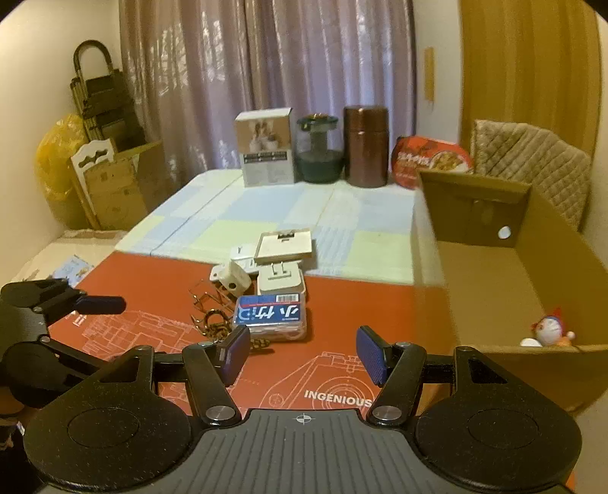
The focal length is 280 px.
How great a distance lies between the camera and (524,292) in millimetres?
331

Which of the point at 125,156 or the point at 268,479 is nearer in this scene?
the point at 268,479

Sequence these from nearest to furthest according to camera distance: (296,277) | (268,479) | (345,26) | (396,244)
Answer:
(268,479) → (296,277) → (396,244) → (345,26)

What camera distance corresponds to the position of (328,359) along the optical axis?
0.977ft

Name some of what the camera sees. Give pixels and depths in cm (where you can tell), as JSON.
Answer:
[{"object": "flat beige box", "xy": [285, 245], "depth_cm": 44.9}, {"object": "brown canister", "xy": [367, 146], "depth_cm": 60.0}, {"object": "yellow bag", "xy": [57, 156]}, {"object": "dark glass jar", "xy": [317, 148]}, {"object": "blue clear-plastic box", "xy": [271, 315]}, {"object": "white plug adapter", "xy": [279, 281], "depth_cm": 36.8}]

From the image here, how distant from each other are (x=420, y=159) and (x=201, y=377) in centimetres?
65.6

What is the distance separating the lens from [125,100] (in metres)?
1.502

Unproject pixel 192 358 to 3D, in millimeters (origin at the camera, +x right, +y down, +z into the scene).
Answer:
(-36, 31, 84)

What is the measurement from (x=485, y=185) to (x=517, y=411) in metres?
0.426

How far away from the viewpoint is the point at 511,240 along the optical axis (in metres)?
0.407

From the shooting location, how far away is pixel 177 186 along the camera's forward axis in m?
1.849

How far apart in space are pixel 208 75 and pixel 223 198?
1.235 meters

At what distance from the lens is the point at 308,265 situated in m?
0.435

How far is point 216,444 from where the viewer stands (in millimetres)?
46

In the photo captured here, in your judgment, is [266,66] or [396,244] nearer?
[396,244]

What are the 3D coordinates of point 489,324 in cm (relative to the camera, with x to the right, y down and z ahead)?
(23.9, 7.9, 30.1)

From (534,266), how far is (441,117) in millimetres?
651

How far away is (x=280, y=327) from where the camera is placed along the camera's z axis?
0.309 metres
